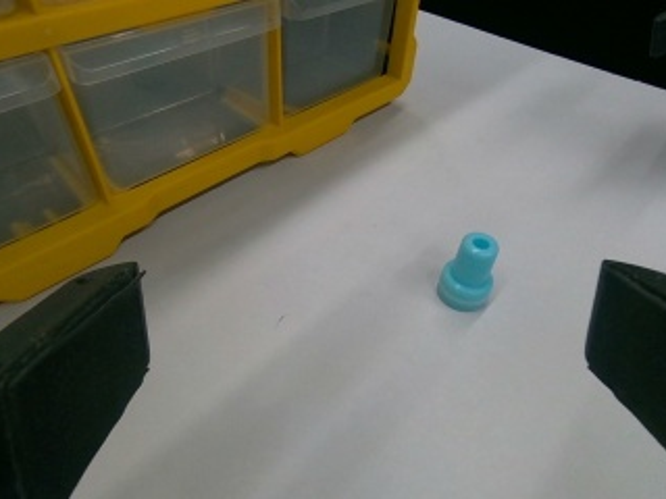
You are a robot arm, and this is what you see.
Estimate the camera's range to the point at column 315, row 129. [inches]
12.4 in
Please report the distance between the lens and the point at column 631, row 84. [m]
0.435 m
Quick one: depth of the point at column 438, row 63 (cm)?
44.9 cm
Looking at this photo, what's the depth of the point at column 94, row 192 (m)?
0.230 m
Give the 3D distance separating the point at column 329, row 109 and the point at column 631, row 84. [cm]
31.2 cm
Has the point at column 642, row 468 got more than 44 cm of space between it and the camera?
no
